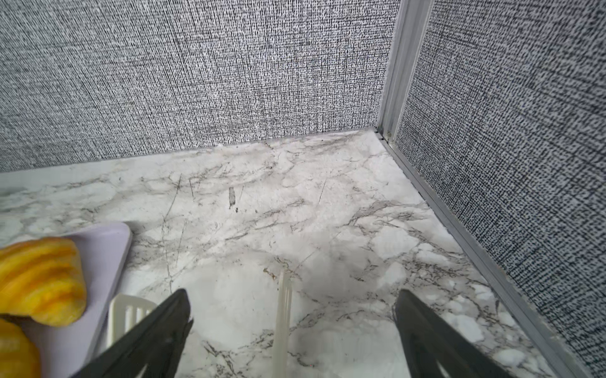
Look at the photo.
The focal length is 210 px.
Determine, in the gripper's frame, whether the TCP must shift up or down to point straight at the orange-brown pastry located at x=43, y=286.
Down.

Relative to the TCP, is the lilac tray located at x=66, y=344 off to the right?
Nope.

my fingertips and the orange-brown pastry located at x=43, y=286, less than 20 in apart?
Yep.

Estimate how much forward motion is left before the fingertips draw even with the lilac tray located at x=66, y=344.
0.056 m forward.

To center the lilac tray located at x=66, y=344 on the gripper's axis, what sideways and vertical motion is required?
0.217 m left, then 0.136 m down.

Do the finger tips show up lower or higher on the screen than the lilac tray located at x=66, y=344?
Higher.

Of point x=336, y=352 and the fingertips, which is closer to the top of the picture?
The fingertips.

